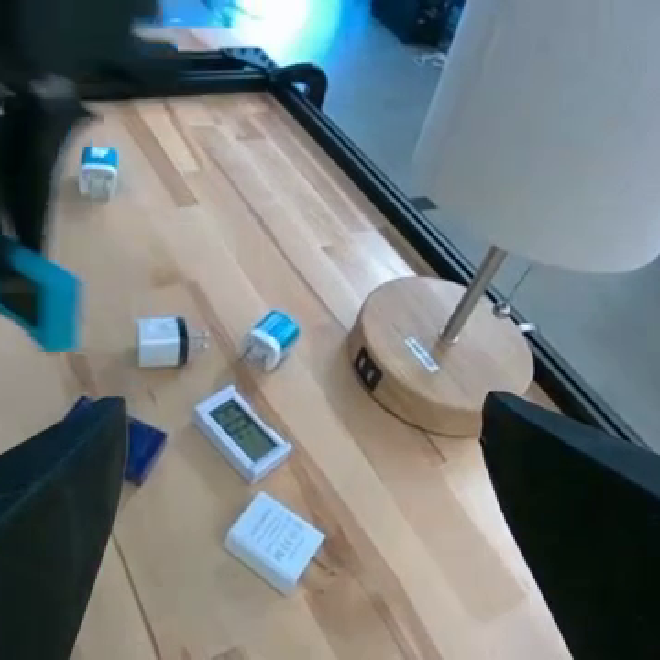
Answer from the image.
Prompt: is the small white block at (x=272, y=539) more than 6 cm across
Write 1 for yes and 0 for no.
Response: 0

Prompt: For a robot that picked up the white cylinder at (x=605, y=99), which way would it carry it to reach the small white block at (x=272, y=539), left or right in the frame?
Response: Left.

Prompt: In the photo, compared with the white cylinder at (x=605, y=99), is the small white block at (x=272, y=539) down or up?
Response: Down.

